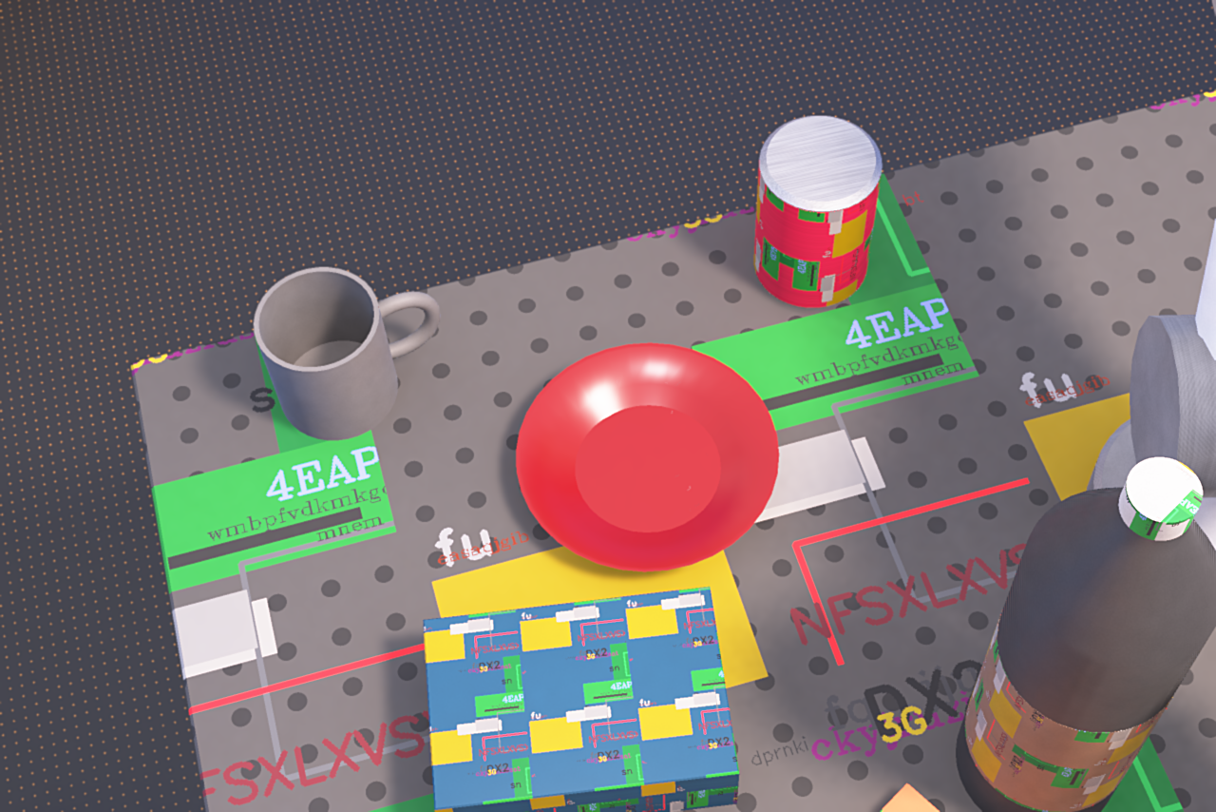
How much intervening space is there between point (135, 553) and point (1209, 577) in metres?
1.324

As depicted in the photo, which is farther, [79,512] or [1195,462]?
[79,512]

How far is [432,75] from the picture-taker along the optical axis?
2.177 m

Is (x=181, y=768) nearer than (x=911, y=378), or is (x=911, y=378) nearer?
(x=911, y=378)

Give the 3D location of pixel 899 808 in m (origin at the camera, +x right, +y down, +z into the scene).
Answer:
(0.157, 0.217, 0.957)

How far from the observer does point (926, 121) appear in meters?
2.110

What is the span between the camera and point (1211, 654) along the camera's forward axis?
1.012 m

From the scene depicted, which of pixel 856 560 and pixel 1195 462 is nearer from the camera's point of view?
pixel 1195 462

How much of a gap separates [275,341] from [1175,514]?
587mm

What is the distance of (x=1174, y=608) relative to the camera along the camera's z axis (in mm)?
749

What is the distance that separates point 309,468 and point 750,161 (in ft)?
3.612

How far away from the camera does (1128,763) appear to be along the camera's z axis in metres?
0.893

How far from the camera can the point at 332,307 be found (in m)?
1.110

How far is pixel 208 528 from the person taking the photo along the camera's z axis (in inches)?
42.49

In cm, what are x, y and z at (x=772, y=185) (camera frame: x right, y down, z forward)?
(9.9, -13.2, 106.3)

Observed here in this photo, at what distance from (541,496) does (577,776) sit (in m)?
0.190

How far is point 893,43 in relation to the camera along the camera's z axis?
217.6cm
